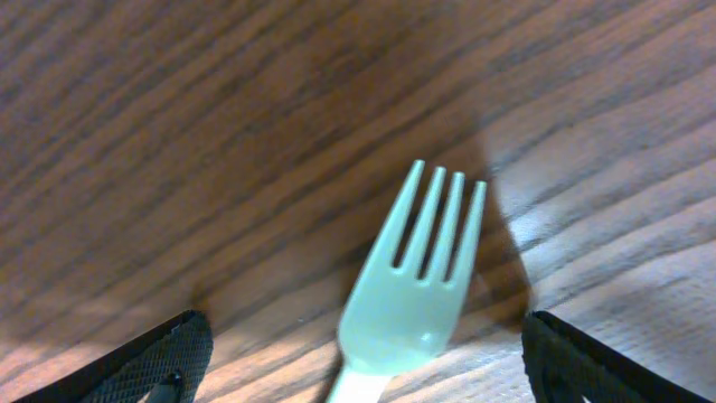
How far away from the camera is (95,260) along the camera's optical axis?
0.093m

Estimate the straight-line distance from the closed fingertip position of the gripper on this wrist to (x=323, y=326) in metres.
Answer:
0.011

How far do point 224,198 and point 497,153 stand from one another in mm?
66

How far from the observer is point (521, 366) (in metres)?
0.106

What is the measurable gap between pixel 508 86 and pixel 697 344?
9.7 cm

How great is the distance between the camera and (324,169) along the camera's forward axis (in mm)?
86

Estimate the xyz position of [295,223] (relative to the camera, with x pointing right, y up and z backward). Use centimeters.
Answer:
(-1.6, -0.5, -9.0)

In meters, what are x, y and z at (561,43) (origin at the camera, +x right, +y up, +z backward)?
(0.043, 0.034, -0.078)

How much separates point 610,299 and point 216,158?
110 millimetres

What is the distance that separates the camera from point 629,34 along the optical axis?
7.7 cm

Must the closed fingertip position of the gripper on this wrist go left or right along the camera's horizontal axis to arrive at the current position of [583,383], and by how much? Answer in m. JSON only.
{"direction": "right", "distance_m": 0.044}

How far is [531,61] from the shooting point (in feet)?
0.258

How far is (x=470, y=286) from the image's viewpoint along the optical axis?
0.097 m

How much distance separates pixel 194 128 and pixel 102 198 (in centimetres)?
3.0

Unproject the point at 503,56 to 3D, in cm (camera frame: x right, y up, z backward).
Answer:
(3.1, 3.2, -7.8)

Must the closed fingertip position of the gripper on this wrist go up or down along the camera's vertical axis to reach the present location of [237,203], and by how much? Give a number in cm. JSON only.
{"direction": "up", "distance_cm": 3.3}

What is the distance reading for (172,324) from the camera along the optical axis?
0.284 feet

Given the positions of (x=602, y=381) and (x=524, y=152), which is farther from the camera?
(x=524, y=152)

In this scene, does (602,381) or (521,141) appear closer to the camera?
(602,381)

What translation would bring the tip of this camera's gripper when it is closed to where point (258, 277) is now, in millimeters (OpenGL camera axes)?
(-26, 14, 0)

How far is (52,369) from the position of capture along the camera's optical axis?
0.105m

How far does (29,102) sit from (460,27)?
3.79 inches

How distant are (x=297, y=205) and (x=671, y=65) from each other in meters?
0.090

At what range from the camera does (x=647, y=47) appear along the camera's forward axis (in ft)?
0.256
